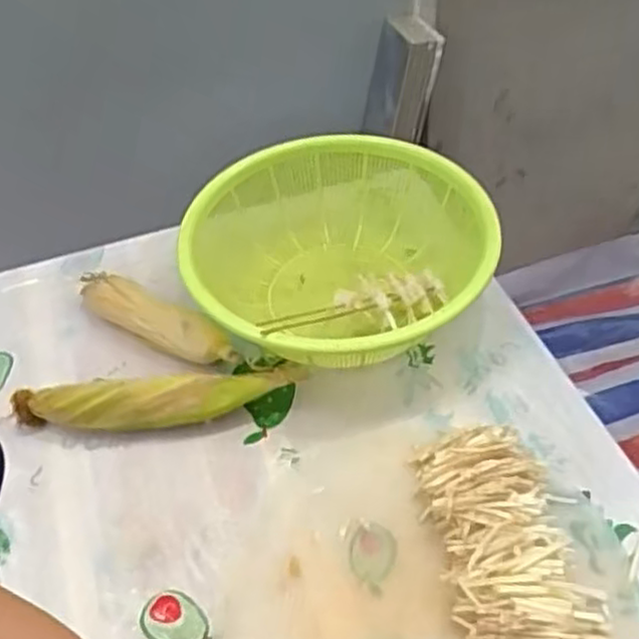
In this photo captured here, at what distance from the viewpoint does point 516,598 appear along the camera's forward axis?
1.843 ft

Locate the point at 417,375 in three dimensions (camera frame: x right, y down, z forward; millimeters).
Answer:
(101, 58, 763)

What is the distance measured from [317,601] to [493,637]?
0.481 ft

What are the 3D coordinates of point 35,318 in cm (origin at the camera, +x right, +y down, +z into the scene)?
(-31.8, 0.0, 83.5)

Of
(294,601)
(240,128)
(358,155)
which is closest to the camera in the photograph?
(294,601)

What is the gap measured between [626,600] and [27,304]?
68.0 centimetres

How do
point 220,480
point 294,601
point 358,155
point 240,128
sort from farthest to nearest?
point 240,128
point 358,155
point 220,480
point 294,601

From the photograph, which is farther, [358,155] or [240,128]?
[240,128]

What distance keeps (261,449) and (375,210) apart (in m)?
0.336

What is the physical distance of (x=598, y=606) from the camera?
593 millimetres

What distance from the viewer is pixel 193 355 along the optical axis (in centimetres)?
76.2

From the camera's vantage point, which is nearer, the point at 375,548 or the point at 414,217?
the point at 375,548

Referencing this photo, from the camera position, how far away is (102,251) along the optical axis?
2.842 feet

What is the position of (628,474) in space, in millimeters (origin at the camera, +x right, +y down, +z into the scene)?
(286, 144, 679)

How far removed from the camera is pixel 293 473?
689 millimetres

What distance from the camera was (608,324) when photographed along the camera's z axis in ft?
5.595

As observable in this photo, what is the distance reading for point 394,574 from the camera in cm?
62.3

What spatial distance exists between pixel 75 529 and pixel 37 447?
97mm

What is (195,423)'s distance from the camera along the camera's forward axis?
73.5 centimetres

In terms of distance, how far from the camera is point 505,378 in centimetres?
75.2

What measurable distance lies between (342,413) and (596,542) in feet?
0.852

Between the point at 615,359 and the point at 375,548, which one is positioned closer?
the point at 375,548

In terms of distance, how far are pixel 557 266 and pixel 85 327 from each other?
51.70 inches
